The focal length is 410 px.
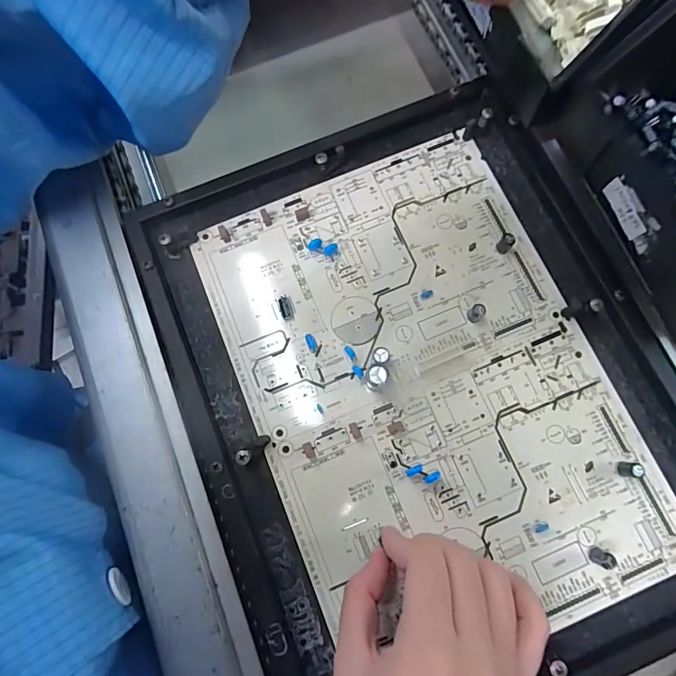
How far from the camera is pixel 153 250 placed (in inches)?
10.55

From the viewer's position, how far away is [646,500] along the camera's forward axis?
220 millimetres

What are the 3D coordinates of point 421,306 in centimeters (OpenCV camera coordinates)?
(5.1, -1.9, 25.2)

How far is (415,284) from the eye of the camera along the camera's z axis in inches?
10.04

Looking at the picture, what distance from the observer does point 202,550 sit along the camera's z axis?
21.9 centimetres

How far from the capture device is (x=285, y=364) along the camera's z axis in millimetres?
248

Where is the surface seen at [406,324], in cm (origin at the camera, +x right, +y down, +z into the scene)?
(4.1, -0.8, 25.0)

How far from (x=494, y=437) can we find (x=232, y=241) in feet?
0.652

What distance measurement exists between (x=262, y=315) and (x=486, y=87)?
0.691 ft

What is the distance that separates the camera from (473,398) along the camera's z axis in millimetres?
238

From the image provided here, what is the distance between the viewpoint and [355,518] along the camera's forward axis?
22.6 cm

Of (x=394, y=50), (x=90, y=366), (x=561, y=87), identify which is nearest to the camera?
(x=561, y=87)

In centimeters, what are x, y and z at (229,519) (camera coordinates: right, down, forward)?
(-6.0, 10.2, 23.1)

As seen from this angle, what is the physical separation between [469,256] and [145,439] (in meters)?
0.220

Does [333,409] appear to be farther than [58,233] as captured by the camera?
No

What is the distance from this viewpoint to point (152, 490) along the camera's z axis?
22.5 cm

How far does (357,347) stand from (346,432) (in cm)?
5.0

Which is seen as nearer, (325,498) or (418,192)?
(325,498)

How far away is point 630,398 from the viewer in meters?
0.233

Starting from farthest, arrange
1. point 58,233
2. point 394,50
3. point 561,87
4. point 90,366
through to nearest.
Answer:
1. point 394,50
2. point 58,233
3. point 90,366
4. point 561,87

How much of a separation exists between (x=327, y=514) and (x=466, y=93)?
0.919ft

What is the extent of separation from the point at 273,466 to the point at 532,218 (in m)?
0.220
